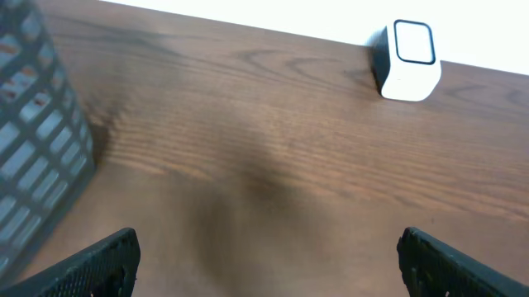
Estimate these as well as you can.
is the white scanner @ [407, 59] thinner than 30cm across
Answer: yes
Is it the white scanner @ [407, 59] or the basket @ [33, 157] that's farther from the camera?
Answer: the white scanner
Compute the norm of the vector from the white scanner @ [407, 59] to the basket @ [33, 157]. Use cm.
Answer: 47.6cm
